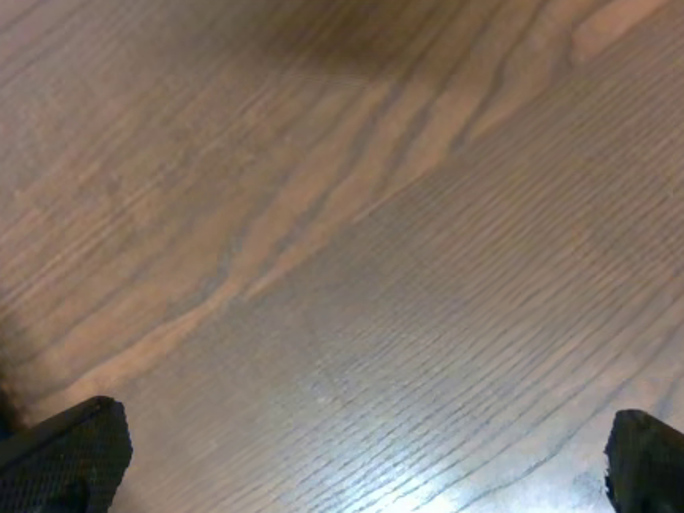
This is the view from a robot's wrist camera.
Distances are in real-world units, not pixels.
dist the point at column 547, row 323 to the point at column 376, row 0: 19.8 cm
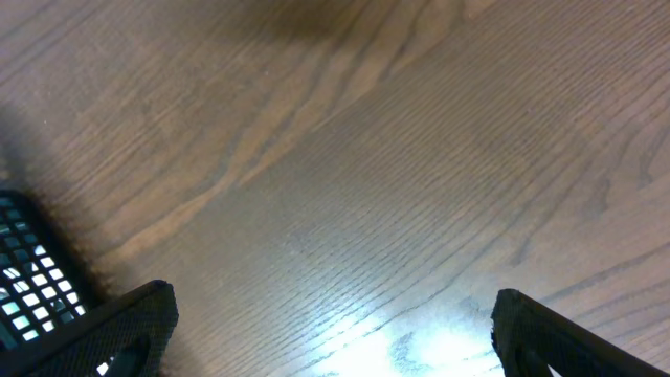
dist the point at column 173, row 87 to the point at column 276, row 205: 13.1 cm
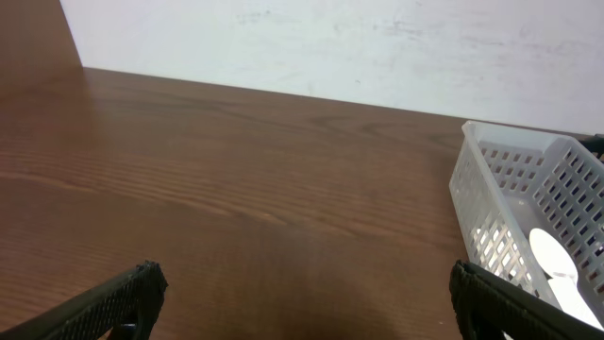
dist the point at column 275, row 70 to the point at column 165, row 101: 21.2 cm
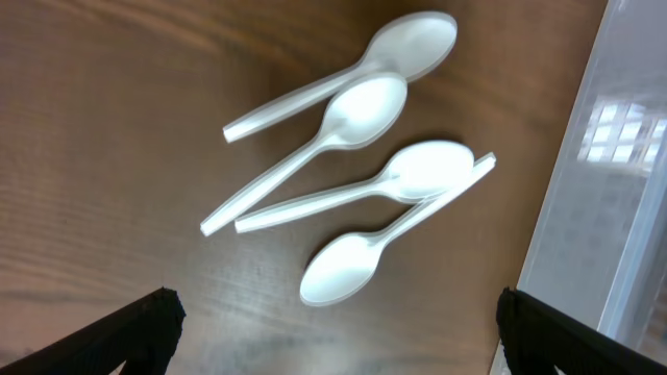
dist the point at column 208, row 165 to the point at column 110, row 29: 10.7 cm
